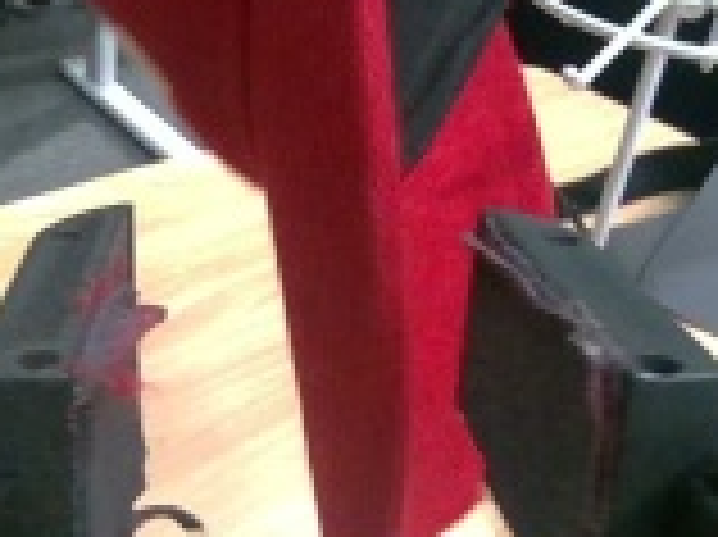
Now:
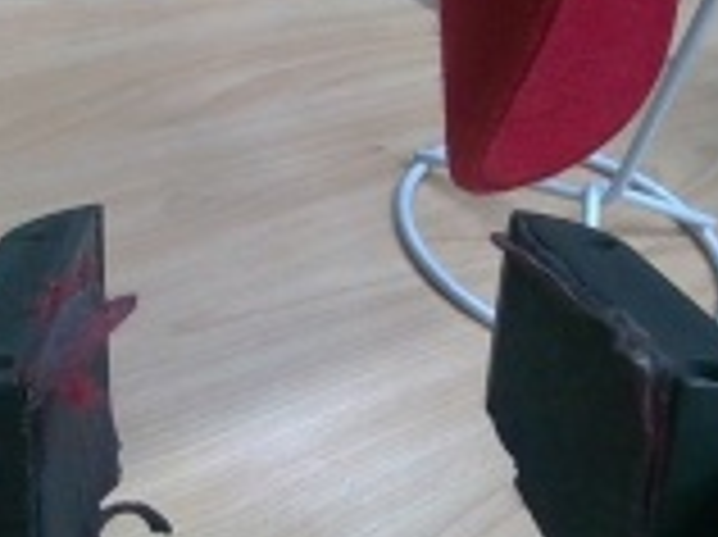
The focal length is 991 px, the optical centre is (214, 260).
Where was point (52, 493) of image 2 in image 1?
on the gripper
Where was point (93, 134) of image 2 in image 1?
hidden
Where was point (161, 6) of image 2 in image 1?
hidden
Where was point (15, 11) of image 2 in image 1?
out of view
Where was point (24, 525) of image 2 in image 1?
on the gripper
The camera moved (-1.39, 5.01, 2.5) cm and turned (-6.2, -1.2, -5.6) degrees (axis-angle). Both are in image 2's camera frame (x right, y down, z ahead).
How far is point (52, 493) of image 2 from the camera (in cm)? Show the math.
In image 1: it moves with the camera, so can't triangulate
Estimated depth ≈ 8.1 cm
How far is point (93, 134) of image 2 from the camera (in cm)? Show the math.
In image 1: hidden, so can't triangulate
Estimated depth ≈ 40.6 cm
